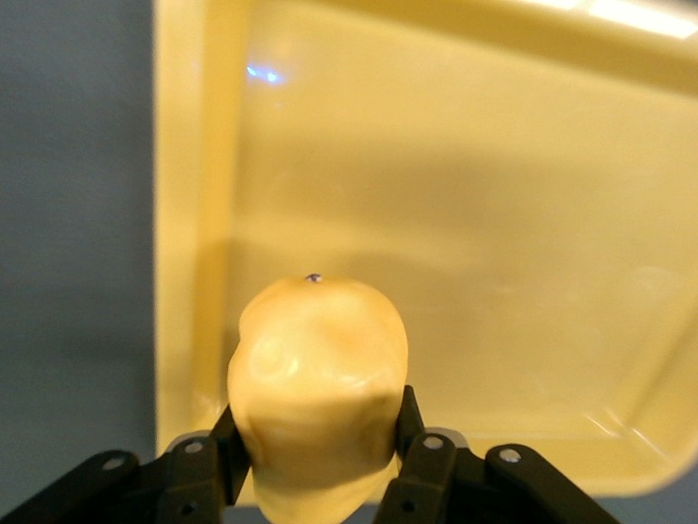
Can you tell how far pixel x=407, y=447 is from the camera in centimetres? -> ~12.3 cm.
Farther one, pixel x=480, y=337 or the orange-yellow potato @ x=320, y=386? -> Pixel x=480, y=337.
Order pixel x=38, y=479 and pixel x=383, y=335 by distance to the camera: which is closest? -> Pixel x=383, y=335.
